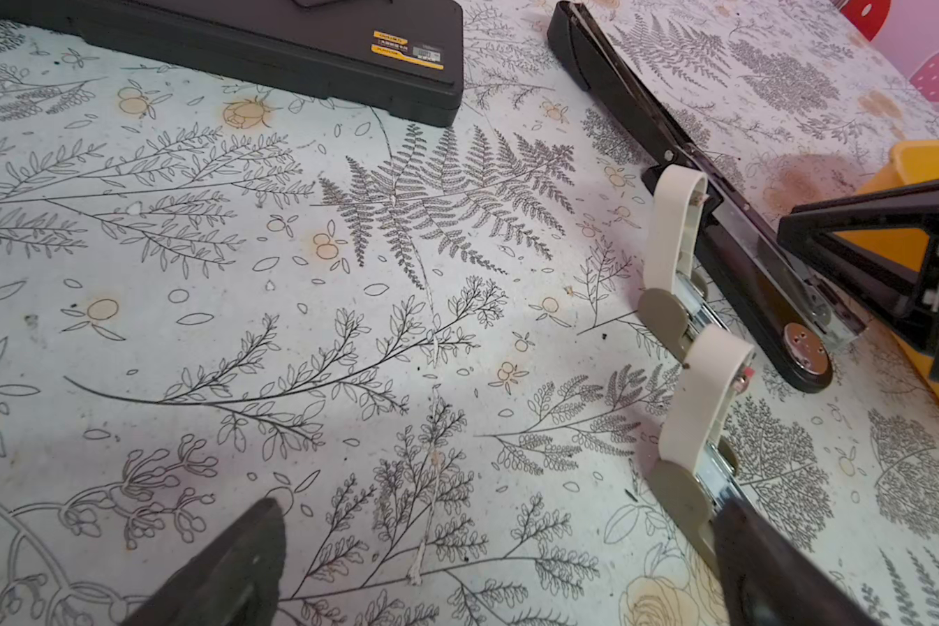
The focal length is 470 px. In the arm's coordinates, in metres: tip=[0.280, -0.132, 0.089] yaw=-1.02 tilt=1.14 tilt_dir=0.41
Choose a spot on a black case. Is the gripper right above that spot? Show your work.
Black case: pixel (227, 3)
Spot straight below the gripper: (427, 571)
Error right in the image: about -0.126 m
Error up in the image: about 0.217 m
Image right, in the arm's axes = (cos(yaw), sin(yaw)) = (cos(-1.02), sin(-1.02)) = (0.523, -0.852)
Image up, in the arm's axes = (-sin(yaw), cos(yaw)) = (0.852, 0.523)
Move = error right * image right + error up * image up = -0.126 * (0.523, -0.852) + 0.217 * (0.852, 0.523) = (0.119, 0.221) m
Goal = tip + move = (0.280, -0.132) + (0.119, 0.221) = (0.399, 0.089) m
Length of the move = sqrt(0.119^2 + 0.221^2) = 0.251 m
Lined up (within 0.02 m)? 0.251 >= 0.02, so no
